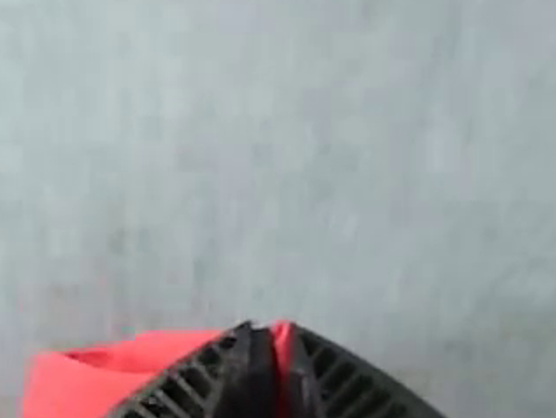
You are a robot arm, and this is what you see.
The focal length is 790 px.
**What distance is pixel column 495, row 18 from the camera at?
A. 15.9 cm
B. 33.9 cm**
B

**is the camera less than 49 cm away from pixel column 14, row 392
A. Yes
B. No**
A

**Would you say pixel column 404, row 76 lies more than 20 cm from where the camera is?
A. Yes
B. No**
A

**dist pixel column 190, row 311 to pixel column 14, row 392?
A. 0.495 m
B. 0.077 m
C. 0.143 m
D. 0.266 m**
B

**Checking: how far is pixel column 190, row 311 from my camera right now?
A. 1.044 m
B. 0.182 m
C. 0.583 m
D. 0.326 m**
D

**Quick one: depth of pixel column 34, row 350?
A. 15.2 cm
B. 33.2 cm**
B

